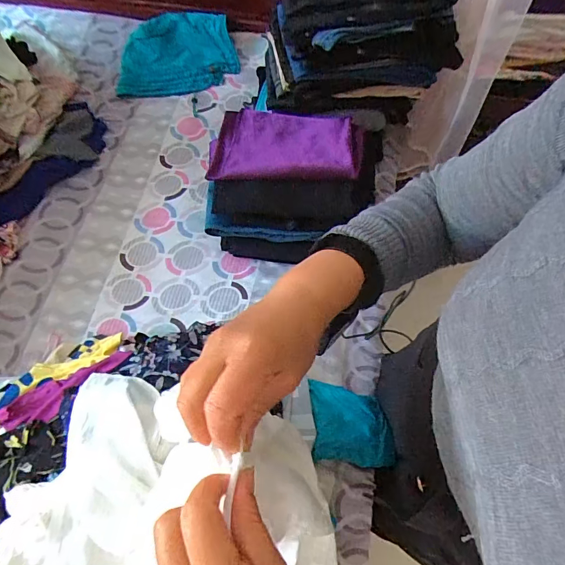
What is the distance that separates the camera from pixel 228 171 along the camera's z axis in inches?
31.48

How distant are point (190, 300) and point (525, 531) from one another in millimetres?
777

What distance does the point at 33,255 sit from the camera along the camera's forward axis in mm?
939

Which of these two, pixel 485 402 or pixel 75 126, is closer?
pixel 485 402

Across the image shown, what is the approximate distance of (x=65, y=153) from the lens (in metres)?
1.050

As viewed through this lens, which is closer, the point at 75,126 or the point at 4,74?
the point at 4,74

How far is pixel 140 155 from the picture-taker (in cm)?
108.9

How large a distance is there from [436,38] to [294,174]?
0.376m

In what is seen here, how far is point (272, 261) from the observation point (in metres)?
0.916

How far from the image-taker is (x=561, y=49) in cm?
88.0

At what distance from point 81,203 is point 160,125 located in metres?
0.313

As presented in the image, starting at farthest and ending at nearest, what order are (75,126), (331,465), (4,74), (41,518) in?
(75,126), (4,74), (331,465), (41,518)

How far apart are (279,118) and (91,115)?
2.118ft

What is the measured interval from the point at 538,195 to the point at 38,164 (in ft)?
3.652

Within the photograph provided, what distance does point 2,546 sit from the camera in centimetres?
54.4

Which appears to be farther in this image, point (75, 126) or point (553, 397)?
point (75, 126)

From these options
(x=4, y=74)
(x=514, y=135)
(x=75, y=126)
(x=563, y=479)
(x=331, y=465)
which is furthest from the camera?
(x=75, y=126)

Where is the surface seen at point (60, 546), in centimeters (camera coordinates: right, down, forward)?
(-30.2, 35.9, 53.8)

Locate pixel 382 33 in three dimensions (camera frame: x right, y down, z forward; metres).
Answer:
(0.182, -0.452, 0.719)

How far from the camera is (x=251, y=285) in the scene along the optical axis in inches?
35.39

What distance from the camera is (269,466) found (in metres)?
0.423

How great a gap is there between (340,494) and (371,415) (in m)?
0.154

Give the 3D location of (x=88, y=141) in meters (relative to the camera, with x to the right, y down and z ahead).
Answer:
(-0.538, -0.392, 1.088)
